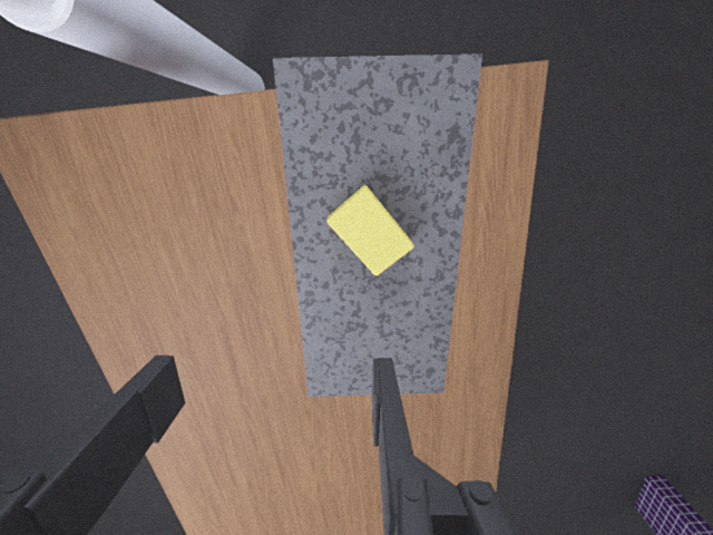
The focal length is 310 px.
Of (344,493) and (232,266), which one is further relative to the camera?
(344,493)

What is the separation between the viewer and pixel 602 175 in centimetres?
102.4

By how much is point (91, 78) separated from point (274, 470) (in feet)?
3.78

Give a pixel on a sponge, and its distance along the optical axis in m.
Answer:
[370,231], 0.366 m

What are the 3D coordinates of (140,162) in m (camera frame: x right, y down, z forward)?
(-0.251, -0.123, 0.361)

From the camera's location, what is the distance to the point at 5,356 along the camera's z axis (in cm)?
125.8

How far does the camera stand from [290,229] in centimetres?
39.5

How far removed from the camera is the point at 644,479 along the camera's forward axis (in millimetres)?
1623

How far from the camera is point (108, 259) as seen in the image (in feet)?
1.33

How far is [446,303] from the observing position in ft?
1.44

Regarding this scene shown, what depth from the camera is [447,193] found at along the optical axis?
381 mm

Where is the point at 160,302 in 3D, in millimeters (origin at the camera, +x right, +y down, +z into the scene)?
(-272, 49, 432)

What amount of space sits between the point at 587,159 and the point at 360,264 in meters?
1.01

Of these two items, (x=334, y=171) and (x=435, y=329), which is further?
(x=435, y=329)

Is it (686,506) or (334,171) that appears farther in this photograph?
(686,506)

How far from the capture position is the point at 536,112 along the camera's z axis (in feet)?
1.14

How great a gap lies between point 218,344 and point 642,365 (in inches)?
67.02

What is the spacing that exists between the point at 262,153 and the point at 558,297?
124.6 cm
